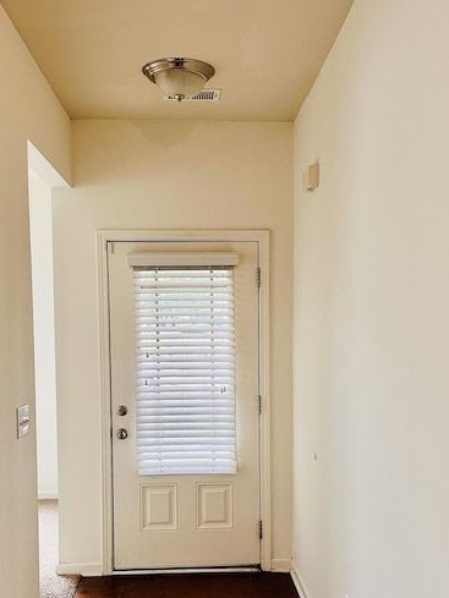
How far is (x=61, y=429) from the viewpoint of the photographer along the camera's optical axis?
12.1 feet

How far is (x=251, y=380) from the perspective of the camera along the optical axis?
3.73 metres

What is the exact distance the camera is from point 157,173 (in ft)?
12.4

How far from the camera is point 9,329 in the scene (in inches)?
93.6

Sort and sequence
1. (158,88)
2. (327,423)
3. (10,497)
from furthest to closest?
(158,88), (327,423), (10,497)

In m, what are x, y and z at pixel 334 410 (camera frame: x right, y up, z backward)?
(0.48, -0.49, -2.62)

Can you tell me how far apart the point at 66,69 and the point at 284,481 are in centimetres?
257

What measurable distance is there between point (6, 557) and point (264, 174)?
257cm

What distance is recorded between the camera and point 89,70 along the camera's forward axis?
303cm

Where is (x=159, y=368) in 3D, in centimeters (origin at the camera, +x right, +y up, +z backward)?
(-40, -43, -369)

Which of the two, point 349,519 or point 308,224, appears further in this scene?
point 308,224

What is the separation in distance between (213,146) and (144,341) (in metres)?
1.24

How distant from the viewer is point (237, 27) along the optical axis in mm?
2635

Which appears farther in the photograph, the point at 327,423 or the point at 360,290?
the point at 327,423

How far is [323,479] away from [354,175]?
1.40m

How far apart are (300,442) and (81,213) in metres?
1.89

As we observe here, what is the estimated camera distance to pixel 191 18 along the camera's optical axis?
2.56m

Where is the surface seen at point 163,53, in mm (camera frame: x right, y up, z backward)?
(-272, 1080, -2875)

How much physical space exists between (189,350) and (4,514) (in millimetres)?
1682

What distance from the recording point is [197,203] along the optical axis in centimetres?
377

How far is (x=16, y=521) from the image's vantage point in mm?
2369

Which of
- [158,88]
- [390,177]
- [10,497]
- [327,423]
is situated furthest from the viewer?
[158,88]

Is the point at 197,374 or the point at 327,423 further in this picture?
the point at 197,374
